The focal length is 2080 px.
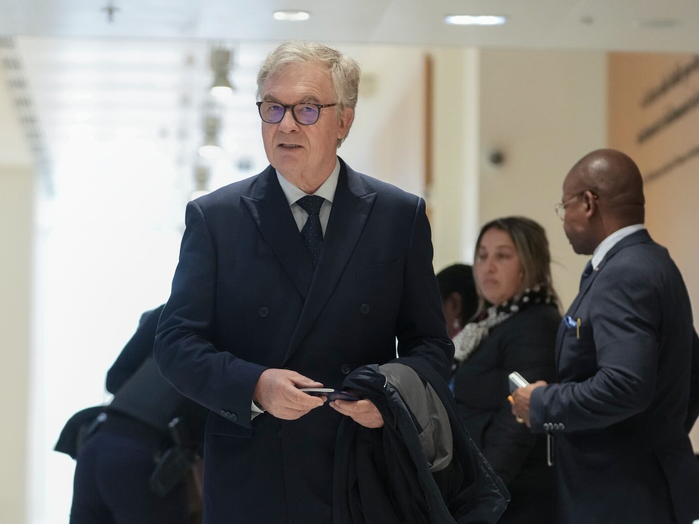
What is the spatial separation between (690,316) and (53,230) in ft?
92.1

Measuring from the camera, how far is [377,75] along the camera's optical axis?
28388 millimetres

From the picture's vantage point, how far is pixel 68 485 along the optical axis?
30.2 meters

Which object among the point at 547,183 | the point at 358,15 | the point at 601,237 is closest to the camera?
the point at 601,237

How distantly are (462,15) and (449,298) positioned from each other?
2.14 metres

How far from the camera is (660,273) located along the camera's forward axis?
5.89 metres

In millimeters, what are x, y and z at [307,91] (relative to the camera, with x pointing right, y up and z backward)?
(-88, 359, -4376)

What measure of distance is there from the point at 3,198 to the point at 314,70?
66.5ft

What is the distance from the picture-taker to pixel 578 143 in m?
15.8

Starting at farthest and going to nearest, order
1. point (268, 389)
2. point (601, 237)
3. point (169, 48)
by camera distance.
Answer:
point (169, 48), point (601, 237), point (268, 389)

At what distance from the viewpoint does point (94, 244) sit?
36228 millimetres

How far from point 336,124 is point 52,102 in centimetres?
2222

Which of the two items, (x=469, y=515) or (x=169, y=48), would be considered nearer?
(x=469, y=515)

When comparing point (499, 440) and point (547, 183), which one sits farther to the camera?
point (547, 183)

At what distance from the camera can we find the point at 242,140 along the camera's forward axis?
104 feet

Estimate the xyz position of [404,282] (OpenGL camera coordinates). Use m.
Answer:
(0.12, -0.05, -4.59)

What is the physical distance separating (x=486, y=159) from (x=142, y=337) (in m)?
9.07

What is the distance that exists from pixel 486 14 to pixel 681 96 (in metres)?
5.85

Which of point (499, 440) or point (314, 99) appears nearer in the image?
point (314, 99)

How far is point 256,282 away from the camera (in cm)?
440

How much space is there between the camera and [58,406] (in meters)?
31.5

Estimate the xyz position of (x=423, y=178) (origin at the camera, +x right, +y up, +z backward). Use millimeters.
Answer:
(713, 800, -19948)

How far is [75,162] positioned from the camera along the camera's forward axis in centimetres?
3094
